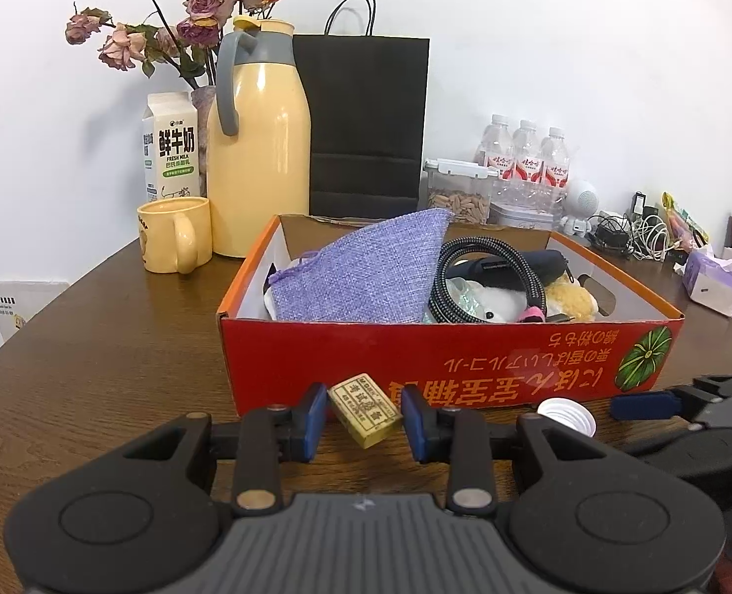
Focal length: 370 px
The small gold block at (x=366, y=411) has a depth from the camera of 14.6 centimetres.
Of point (x=135, y=467) and point (x=580, y=418), the one with the larger depth is point (x=580, y=418).
The range from the camera to point (x=520, y=330) is 19.0 centimetres.
The estimated depth of point (x=468, y=111) from the camera is 62.0 centimetres.
